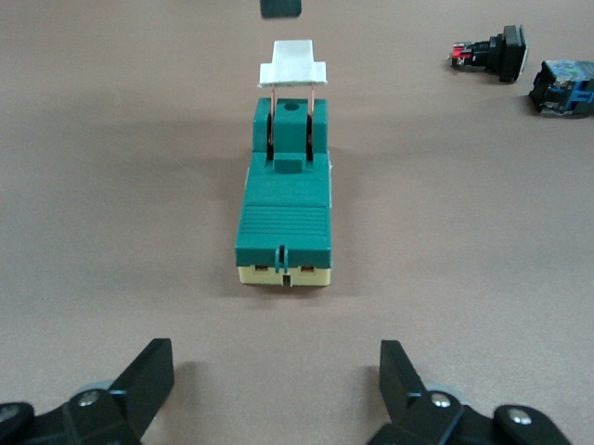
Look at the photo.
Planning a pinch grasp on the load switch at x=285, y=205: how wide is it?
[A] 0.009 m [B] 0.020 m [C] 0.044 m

[C]

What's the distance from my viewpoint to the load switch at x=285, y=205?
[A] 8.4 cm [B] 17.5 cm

[B]

